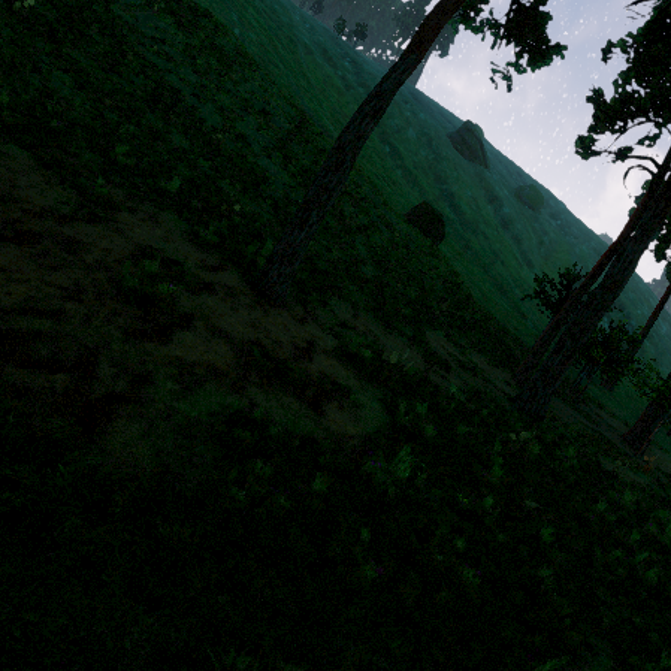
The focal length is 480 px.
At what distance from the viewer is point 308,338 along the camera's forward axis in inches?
377

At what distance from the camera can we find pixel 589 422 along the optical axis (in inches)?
966

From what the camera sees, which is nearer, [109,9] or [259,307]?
[259,307]

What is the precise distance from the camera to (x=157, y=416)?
435 cm

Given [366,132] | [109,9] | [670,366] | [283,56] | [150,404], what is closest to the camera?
[150,404]

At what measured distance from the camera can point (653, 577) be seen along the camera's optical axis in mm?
6640

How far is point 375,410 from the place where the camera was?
7.71 m

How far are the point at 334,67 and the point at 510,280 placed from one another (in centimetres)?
4396

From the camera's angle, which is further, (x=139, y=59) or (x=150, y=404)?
(x=139, y=59)

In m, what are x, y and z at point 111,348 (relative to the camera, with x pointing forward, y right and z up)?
(4.92, -2.20, -0.13)

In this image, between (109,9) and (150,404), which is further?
(109,9)

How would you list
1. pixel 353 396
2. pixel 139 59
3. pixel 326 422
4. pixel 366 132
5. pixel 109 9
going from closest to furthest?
pixel 326 422
pixel 353 396
pixel 366 132
pixel 139 59
pixel 109 9

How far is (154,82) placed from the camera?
19.0 m

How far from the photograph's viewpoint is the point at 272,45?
158ft

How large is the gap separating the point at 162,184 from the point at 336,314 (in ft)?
18.7

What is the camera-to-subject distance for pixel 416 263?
30.4m

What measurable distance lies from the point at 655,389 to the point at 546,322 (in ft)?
138

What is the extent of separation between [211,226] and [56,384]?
7.95 m

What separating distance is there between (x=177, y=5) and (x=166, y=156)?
65.0 ft

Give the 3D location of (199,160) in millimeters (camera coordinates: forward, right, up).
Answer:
(16610, -4624, 6045)

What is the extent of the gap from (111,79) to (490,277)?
4946cm

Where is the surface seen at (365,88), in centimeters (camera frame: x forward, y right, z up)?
(7631, 513, 4035)

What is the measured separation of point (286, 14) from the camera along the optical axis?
71.7 metres
